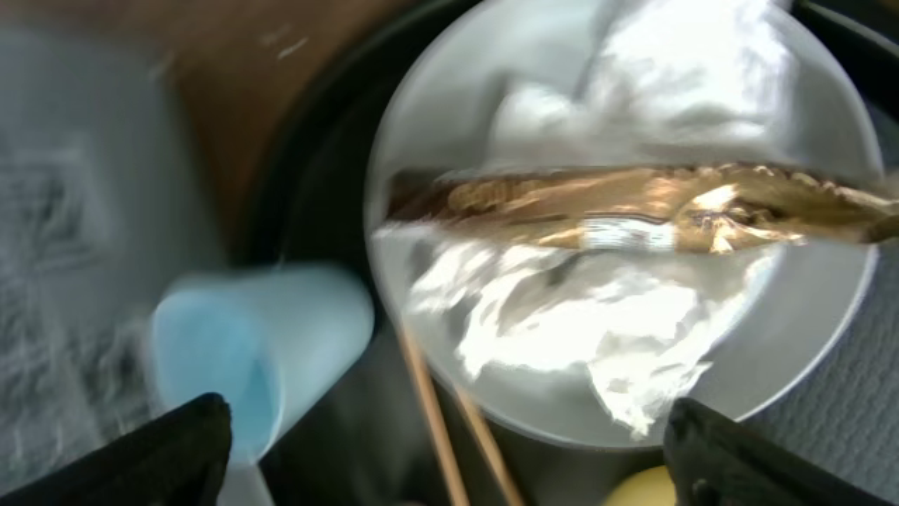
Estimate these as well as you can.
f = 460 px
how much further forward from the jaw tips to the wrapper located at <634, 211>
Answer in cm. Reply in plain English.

The axial distance from the jaws to the wrapper located at <634, 211> is 8 centimetres.

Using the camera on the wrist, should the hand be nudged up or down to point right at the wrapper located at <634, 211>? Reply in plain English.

For the fingers to point right at the wrapper located at <634, 211>, the wrist-cam view says move up.

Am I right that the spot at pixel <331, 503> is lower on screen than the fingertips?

Yes.

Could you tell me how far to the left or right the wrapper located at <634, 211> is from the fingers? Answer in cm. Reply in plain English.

The arm's lateral step to align the jaws with the wrapper located at <634, 211> is 6 centimetres right.

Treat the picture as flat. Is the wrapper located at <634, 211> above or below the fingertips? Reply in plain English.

In the picture, the wrapper located at <634, 211> is above the fingertips.

